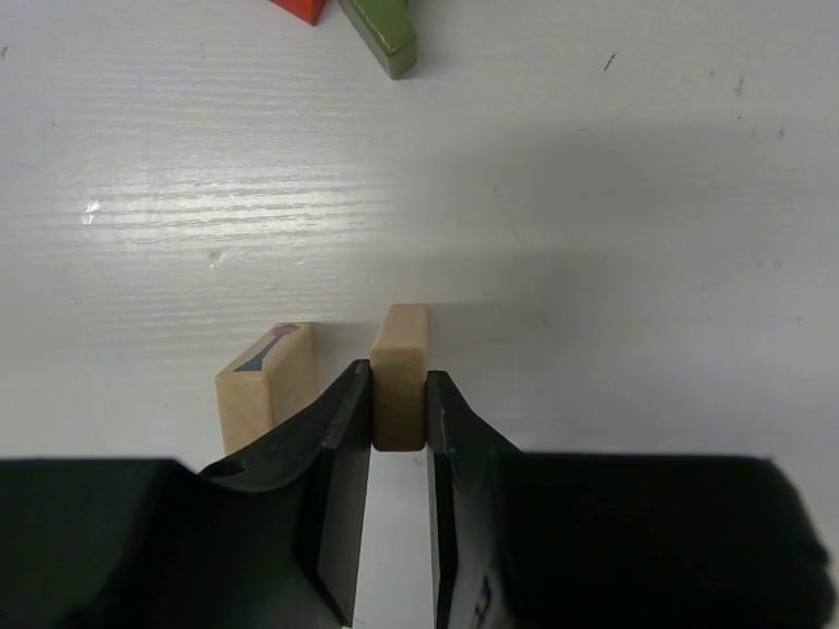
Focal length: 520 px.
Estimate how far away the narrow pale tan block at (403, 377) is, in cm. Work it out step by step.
True span ≈ 1.3 cm
Edge pixels: (374, 377), (426, 377)
Span in pixels = 426 − 374 = 52 px
Distance = focal length × true span / span in pixels = 520 × 1.3 / 52 = 13.0 cm
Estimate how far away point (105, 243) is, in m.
0.18
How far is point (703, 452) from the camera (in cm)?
20.6
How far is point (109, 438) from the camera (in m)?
0.20
